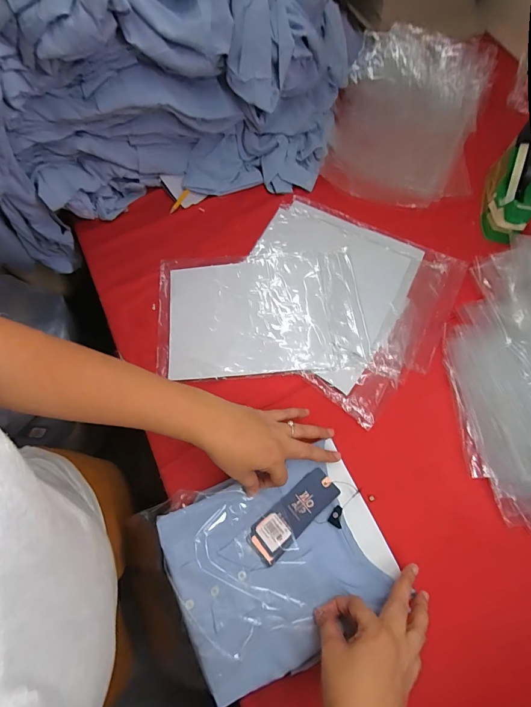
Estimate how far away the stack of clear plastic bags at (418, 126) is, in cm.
69.6
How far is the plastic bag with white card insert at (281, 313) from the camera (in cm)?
58.1
